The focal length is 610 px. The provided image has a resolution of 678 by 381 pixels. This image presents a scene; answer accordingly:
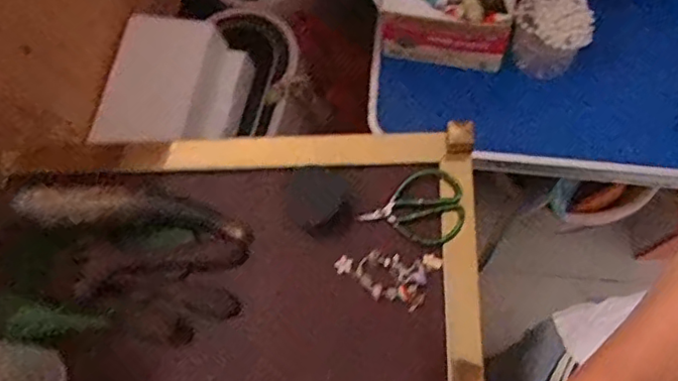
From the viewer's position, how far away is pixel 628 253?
1214 mm

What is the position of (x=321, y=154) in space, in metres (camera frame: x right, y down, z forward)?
(-0.015, -0.033, 0.563)

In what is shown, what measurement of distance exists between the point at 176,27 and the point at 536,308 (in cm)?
95.7

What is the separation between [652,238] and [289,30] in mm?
816

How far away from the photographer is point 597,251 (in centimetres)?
124.3

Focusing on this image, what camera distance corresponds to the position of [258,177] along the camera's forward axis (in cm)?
56.7

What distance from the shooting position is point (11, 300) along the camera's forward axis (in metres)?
0.528

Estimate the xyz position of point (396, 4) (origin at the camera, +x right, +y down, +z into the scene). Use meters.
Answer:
(0.070, -0.226, 0.724)

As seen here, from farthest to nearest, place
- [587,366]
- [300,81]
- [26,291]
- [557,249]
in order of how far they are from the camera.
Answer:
[557,249]
[300,81]
[26,291]
[587,366]

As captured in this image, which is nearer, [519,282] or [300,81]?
[300,81]

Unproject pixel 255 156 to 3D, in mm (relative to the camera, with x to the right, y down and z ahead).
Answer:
(-74, -32, 568)

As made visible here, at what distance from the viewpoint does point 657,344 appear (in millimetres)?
292

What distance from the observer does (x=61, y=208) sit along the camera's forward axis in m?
0.549

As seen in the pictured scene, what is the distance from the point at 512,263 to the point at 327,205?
884mm

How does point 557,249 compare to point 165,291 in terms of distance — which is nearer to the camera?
point 165,291

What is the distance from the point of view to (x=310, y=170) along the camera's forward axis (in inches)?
22.12

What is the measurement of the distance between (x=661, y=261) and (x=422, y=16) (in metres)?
0.803

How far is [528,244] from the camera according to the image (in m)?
1.311

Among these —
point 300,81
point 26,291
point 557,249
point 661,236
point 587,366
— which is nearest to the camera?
point 587,366

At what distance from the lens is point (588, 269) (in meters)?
1.265

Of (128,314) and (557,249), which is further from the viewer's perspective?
(557,249)

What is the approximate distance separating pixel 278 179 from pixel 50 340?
0.221 metres

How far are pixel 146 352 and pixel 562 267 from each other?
3.241ft
